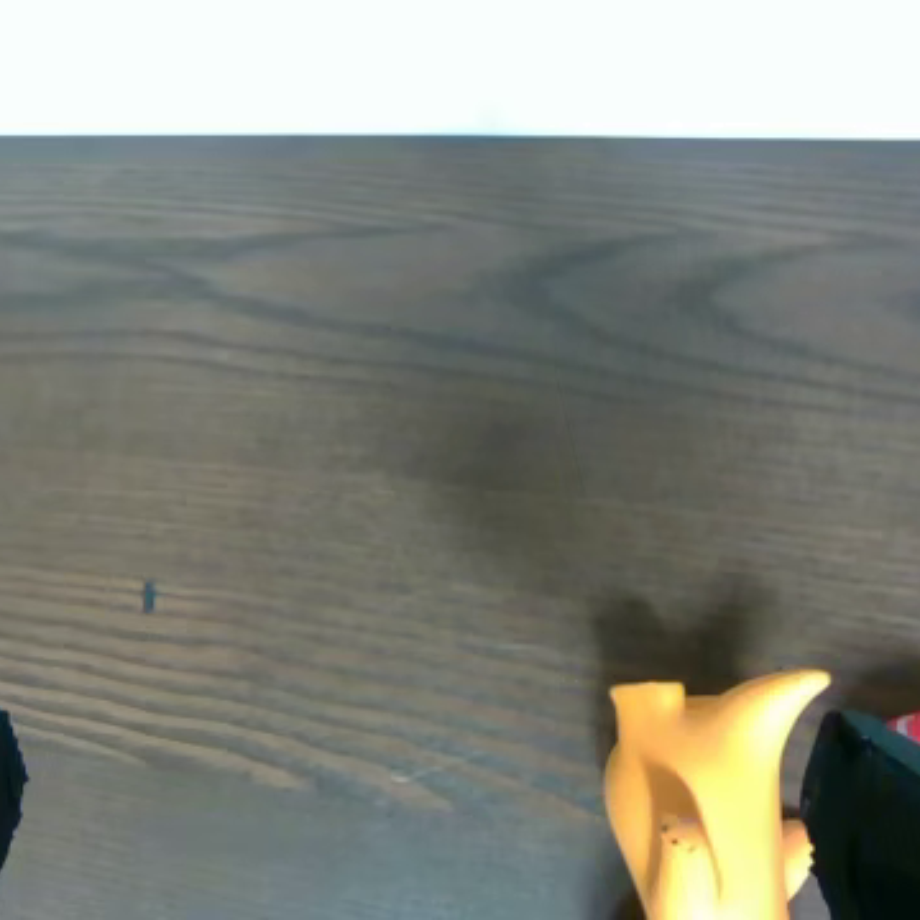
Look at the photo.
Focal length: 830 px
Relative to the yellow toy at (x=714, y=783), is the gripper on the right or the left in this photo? left
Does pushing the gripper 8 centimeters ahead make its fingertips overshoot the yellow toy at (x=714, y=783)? no
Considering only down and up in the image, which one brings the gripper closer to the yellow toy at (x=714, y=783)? down
